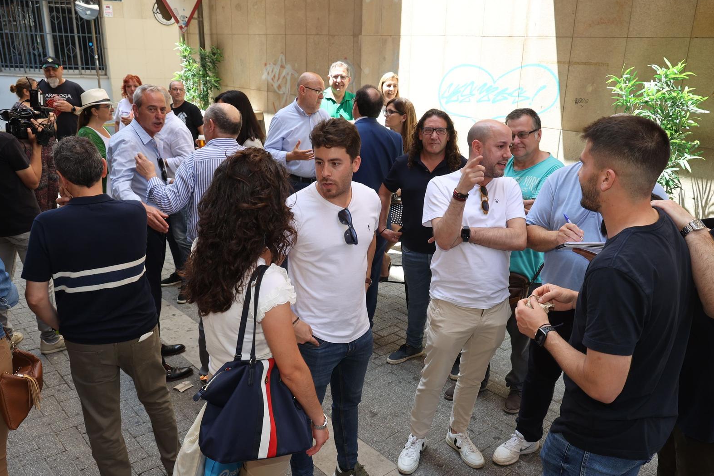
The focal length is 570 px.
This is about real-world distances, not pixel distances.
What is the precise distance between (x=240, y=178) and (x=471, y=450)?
2440mm

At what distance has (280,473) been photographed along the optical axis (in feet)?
7.95

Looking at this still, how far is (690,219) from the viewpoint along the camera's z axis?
2.25m

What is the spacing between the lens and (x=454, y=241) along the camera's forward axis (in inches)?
133

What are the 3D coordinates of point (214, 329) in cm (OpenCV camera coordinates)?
(-59, 38, 236)

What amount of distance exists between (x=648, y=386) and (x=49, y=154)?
632cm

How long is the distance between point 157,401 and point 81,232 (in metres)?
1.07

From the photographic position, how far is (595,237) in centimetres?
336

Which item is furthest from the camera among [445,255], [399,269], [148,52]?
[148,52]

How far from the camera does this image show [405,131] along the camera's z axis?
6.21 metres

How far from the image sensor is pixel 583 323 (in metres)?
2.11

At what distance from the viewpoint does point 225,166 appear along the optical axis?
2.41m

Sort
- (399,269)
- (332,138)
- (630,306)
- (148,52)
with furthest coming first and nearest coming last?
(148,52) → (399,269) → (332,138) → (630,306)

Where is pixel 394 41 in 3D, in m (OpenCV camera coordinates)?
(0.56, -2.94, 8.73)

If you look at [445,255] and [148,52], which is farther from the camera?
[148,52]

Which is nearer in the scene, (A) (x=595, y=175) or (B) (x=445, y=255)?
(A) (x=595, y=175)

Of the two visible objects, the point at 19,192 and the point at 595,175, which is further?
the point at 19,192

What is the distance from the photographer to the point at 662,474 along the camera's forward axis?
3019 millimetres

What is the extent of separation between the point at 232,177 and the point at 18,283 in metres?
5.41

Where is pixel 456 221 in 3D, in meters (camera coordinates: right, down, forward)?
(0.57, -0.09, 3.28)

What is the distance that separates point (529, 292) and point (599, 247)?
1.24 metres

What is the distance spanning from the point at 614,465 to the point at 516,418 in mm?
1973

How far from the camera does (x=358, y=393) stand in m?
3.22
